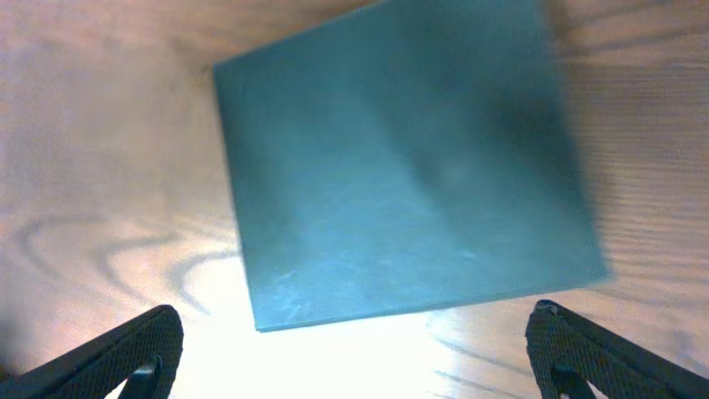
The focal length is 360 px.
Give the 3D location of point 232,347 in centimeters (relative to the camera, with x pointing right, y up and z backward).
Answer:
(-11.0, -13.7, -32.9)

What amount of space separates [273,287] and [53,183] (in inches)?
12.87

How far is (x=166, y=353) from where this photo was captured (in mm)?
90

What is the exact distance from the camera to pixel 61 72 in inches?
15.03

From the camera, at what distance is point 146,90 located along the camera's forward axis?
0.35 metres

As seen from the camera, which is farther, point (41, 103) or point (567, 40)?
point (41, 103)

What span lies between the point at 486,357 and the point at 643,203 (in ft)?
0.51

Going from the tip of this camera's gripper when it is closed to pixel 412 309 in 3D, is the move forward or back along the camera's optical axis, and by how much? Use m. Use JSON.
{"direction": "forward", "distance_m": 0.105}

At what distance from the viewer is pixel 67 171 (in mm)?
380

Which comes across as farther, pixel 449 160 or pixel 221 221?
pixel 221 221

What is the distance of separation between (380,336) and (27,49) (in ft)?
1.58

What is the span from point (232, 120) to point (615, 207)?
0.885 feet

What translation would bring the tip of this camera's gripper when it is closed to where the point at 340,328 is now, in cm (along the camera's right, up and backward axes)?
(-0.9, -7.5, -20.8)

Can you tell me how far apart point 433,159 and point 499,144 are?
35mm

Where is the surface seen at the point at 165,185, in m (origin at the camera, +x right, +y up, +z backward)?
(-0.180, 0.012, -0.348)

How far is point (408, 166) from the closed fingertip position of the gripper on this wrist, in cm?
12.4

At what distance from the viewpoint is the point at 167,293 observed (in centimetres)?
34.7

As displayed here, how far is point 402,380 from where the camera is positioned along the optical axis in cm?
28.9

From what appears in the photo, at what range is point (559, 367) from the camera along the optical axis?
3.10 inches

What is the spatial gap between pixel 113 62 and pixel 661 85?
1.558 ft

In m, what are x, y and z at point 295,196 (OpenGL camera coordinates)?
(-0.034, 0.001, -0.219)

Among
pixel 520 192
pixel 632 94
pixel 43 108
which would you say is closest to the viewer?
pixel 520 192

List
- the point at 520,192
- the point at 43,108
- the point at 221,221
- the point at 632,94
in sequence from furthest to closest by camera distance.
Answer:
1. the point at 43,108
2. the point at 221,221
3. the point at 632,94
4. the point at 520,192

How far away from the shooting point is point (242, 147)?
230 millimetres

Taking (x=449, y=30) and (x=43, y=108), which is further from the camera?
(x=43, y=108)

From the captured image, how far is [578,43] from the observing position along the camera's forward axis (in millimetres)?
256

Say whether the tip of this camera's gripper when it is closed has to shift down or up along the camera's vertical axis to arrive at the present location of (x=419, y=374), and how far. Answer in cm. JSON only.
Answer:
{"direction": "down", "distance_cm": 10.6}
